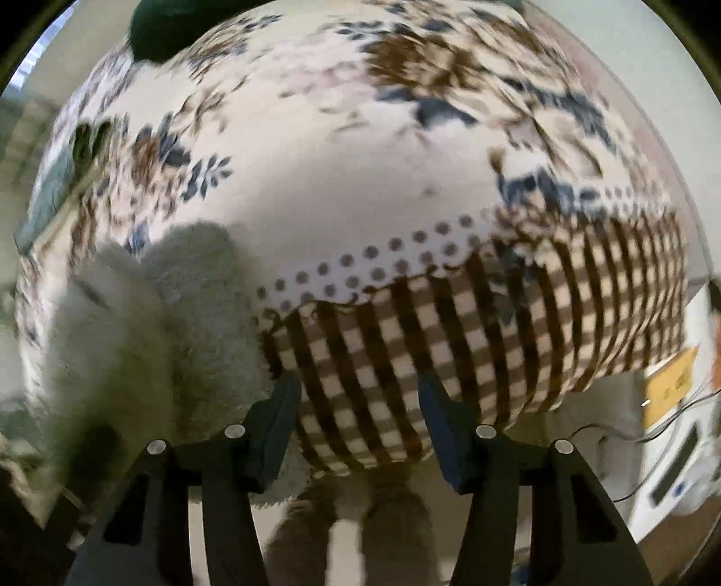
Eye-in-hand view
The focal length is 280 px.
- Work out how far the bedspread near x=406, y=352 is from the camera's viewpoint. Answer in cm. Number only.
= 22.4
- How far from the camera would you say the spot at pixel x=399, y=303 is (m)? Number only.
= 0.225
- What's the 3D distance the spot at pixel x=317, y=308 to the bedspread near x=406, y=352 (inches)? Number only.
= 3.2
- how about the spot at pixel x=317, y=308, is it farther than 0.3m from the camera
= no
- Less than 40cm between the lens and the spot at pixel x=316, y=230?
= yes
